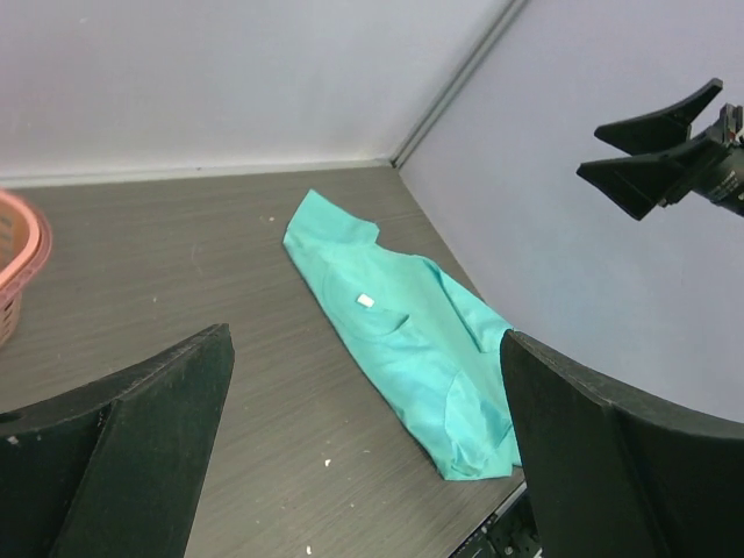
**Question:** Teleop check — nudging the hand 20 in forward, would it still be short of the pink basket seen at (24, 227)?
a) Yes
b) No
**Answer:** b

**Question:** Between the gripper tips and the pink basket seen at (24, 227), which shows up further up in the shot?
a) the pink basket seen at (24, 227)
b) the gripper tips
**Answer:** a

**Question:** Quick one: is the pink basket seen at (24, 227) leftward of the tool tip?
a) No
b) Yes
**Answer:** b

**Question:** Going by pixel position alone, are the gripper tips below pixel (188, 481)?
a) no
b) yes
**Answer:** a

